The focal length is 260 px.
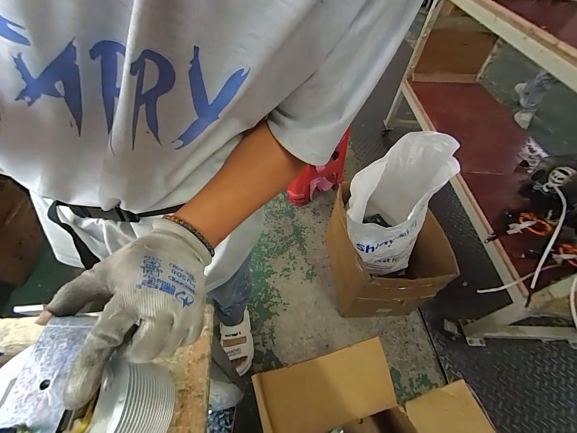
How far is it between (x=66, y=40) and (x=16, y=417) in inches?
9.21

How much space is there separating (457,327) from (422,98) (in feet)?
4.493

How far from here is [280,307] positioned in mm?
1166

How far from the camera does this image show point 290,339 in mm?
1095

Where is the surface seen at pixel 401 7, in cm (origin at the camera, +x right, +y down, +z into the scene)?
(9.5, -17.6, 21.8)

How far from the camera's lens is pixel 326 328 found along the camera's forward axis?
3.696 feet

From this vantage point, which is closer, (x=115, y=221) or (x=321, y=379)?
(x=115, y=221)

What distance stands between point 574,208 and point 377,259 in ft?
1.846

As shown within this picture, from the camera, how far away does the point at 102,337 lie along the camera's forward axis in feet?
0.599

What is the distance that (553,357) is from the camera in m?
1.184

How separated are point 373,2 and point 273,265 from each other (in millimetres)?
1182

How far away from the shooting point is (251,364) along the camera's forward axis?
1.018m

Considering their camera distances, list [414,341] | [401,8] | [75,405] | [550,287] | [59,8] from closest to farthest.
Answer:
[59,8], [75,405], [401,8], [550,287], [414,341]

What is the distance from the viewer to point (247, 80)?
199 mm

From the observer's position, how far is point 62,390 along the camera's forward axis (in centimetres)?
17.7

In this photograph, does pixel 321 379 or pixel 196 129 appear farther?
pixel 321 379

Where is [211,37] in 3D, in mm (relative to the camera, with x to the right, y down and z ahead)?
(-51, -117, 169)

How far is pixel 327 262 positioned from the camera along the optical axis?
52.23 inches

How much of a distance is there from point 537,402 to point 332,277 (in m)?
0.941

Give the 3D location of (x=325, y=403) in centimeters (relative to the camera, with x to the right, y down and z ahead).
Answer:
(7.2, 36.0, 49.7)

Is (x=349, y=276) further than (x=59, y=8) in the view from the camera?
Yes

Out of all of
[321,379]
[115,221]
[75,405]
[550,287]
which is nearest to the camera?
[75,405]

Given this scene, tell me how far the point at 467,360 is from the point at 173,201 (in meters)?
1.397
